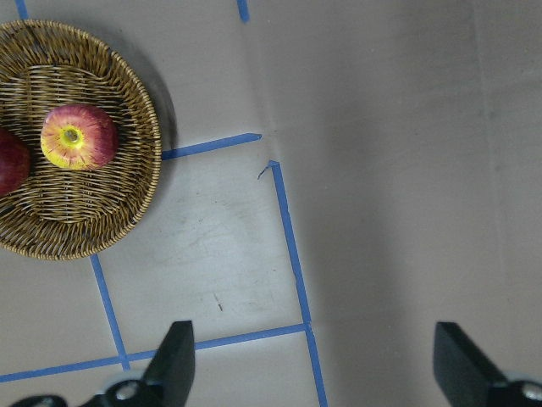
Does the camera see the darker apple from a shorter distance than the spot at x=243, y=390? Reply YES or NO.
YES
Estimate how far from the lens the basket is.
The estimated depth of the basket from the camera is 447 mm.
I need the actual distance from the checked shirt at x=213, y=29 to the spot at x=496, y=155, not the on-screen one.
This photo doesn't show any checked shirt.
